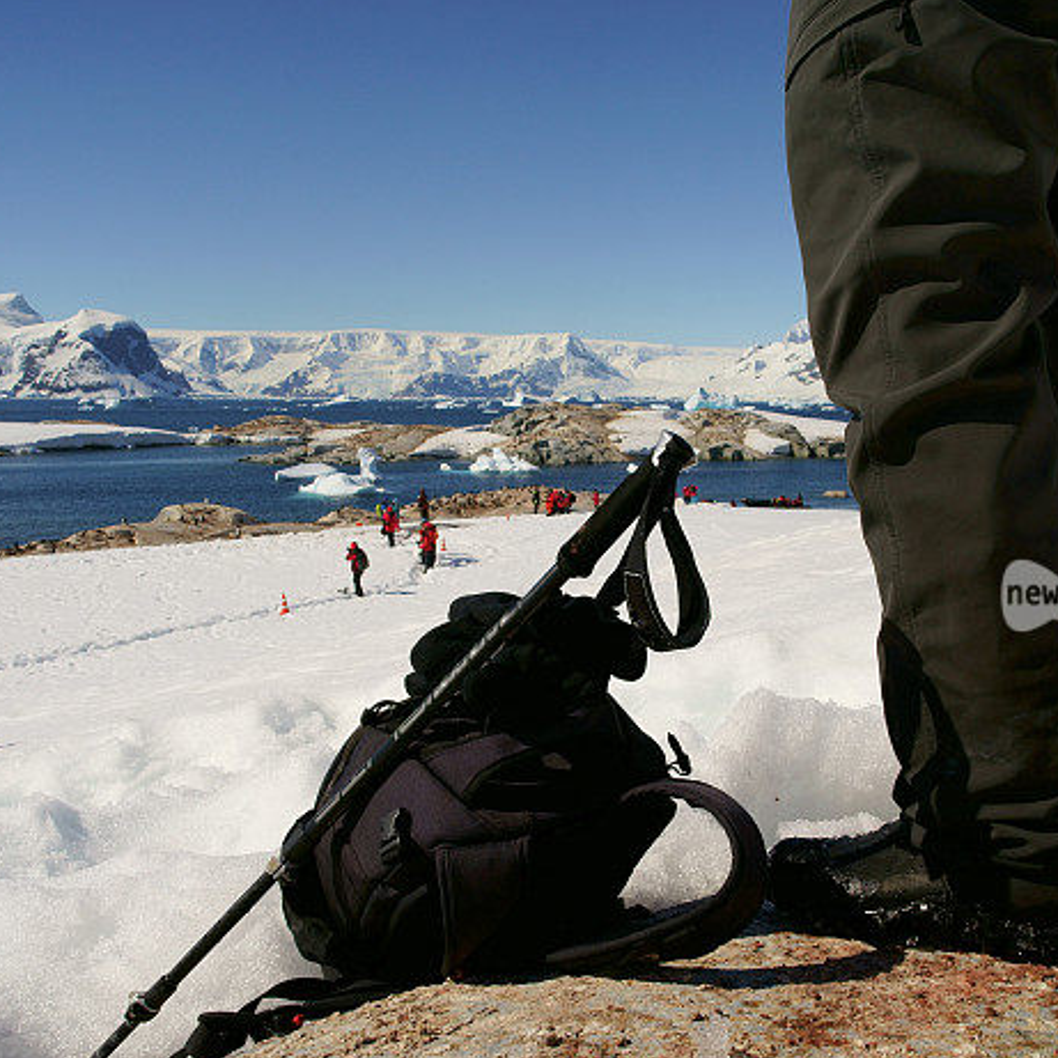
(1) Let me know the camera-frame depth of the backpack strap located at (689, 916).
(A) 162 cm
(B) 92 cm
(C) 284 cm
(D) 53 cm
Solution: B
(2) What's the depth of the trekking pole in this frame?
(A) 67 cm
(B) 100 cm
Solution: B
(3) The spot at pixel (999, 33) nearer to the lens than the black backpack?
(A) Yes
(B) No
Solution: A
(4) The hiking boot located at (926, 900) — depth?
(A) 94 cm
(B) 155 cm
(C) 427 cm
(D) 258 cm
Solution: A
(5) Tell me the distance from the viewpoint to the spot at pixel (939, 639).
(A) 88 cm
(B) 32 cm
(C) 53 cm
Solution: A
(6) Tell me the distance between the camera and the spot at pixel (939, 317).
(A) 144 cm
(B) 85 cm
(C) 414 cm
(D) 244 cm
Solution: B
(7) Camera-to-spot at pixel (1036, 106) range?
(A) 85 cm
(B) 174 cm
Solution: A
